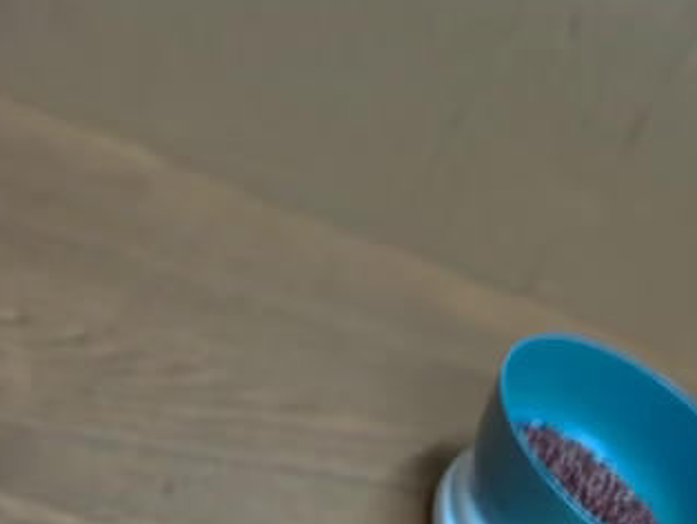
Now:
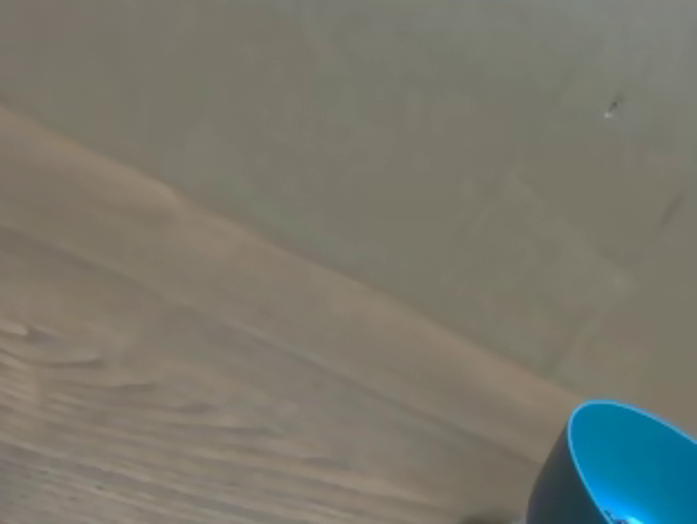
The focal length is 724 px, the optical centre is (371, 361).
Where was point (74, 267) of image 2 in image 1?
[56, 246]
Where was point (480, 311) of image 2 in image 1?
[455, 241]
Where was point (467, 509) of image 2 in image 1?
[430, 437]
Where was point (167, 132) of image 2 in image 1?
[135, 94]
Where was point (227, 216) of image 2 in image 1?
[202, 171]
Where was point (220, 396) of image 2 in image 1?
[198, 356]
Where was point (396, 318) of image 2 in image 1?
[371, 256]
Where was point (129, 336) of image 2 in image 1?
[111, 308]
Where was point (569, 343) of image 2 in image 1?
[544, 264]
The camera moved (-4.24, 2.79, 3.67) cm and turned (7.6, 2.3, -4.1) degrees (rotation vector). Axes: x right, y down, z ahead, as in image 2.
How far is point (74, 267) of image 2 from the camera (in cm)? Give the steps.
Same point in image 1: (56, 246)
Lens distortion: small
Corrected for the turn = (56, 246) rotated by (-7.6, -2.3, 4.1) degrees = (31, 318)
Shift in y = 318 - 267 = 51 px
Pixels from centre = 318 - 361 = -43 px
Depth = (focal length * move down - pixels from centre * move ahead) / shift = (724 * 2.79 - (-43) * 3.67) / 51 = (2019.96 - (-157.81)) / 51 = 2177.77 / 51 = 42.7 cm
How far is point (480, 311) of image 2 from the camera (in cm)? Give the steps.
Same point in image 1: (455, 241)
Lens distortion: small
Corrected for the turn = (455, 241) rotated by (-7.6, -2.3, 4.1) degrees = (430, 343)
Shift in x = 430 - 480 = -50 px
Pixels from centre = 430 - 371 = 59 px
Depth = (focal length * move right - pixels from centre * move ahead) / shift = (724 * (-4.24) - 59 * 3.67) / (-50) = (-3069.76 - 216.53) / (-50) = -3286.29 / (-50) = 65.7 cm
